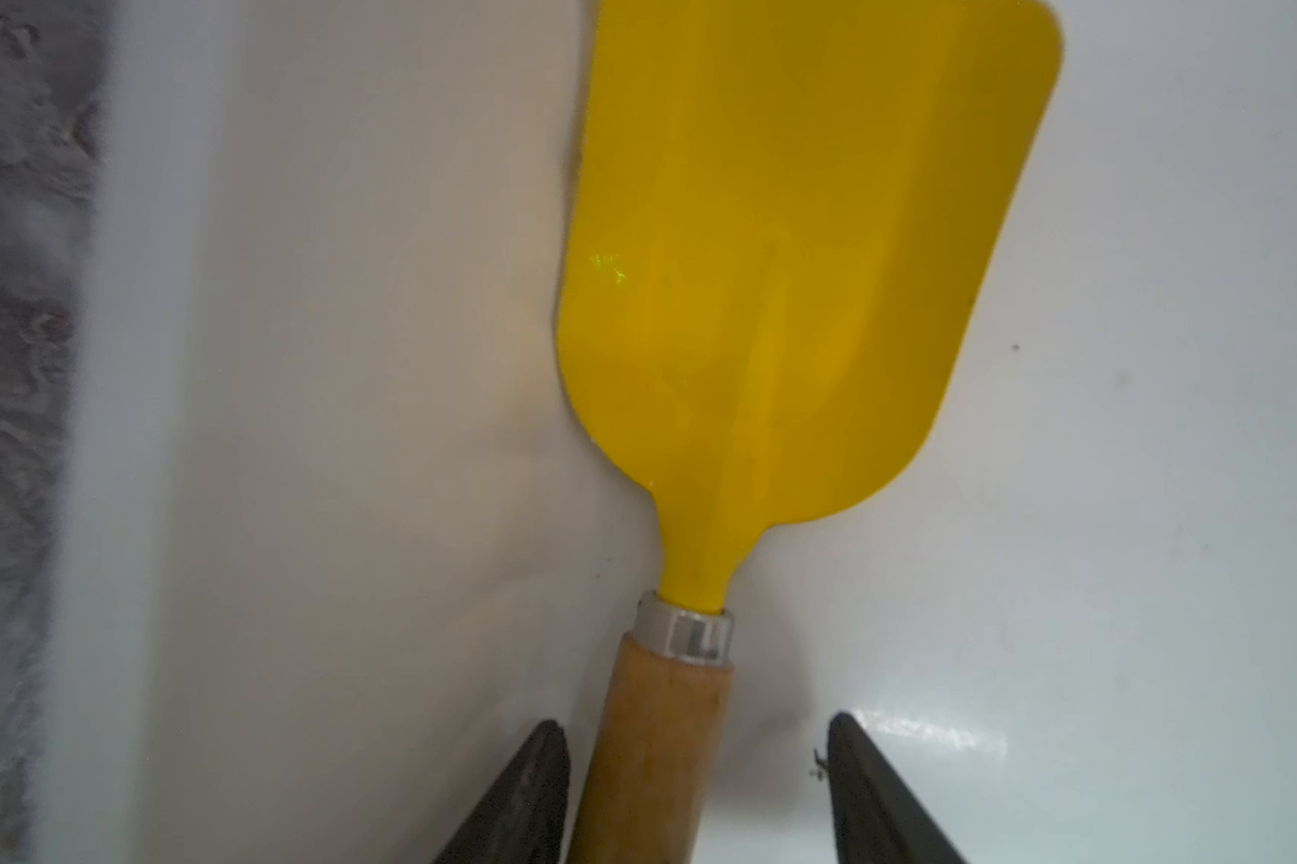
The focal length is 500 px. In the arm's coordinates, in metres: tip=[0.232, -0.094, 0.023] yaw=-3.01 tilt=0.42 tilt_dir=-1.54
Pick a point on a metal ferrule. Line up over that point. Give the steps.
Metal ferrule: pixel (677, 633)
Spot straight below the gripper: (697, 739)
Error right in the image: about -0.004 m
Error up in the image: about 0.024 m
Image right, in the arm's axes = (cos(yaw), sin(yaw)) = (cos(-3.01), sin(-3.01)) = (-0.991, -0.131)
Image up, in the arm's axes = (-sin(yaw), cos(yaw)) = (0.131, -0.991)
Move = error right * image right + error up * image up = -0.004 * (-0.991, -0.131) + 0.024 * (0.131, -0.991) = (0.007, -0.023) m
Goal = tip + move = (0.232, -0.094) + (0.007, -0.023) = (0.239, -0.117) m
Length of the move = sqrt(0.007^2 + (-0.023)^2) = 0.024 m
Lined up before the move (within 0.02 m)? 0.024 >= 0.02, so no
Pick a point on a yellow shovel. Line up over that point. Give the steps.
Yellow shovel: pixel (811, 136)
Spot straight below the gripper: (697, 739)
Error right in the image: about 0.019 m
Error up in the image: about 0.100 m
Image right, in the arm's axes = (cos(yaw), sin(yaw)) = (cos(-3.01), sin(-3.01)) = (-0.991, -0.131)
Image up, in the arm's axes = (-sin(yaw), cos(yaw)) = (0.131, -0.991)
Move = error right * image right + error up * image up = 0.019 * (-0.991, -0.131) + 0.100 * (0.131, -0.991) = (-0.006, -0.102) m
Goal = tip + move = (0.232, -0.094) + (-0.006, -0.102) = (0.226, -0.196) m
Length of the move = sqrt((-0.006)^2 + (-0.102)^2) = 0.102 m
Lined up before the move (within 0.02 m)? 0.102 >= 0.02, so no
